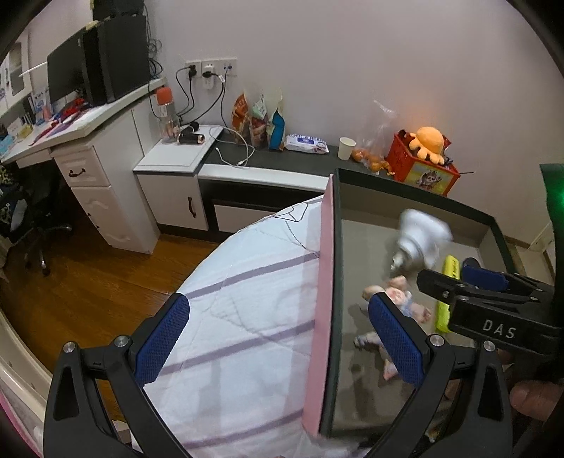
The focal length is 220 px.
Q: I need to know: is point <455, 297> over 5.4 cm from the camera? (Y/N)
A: Y
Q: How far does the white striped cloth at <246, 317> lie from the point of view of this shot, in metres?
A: 0.171 m
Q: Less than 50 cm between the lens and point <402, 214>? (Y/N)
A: Y
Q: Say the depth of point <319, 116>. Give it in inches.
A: 34.8 in
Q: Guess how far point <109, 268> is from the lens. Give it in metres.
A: 0.906 m
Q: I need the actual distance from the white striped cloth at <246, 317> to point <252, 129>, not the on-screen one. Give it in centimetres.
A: 85.0 cm
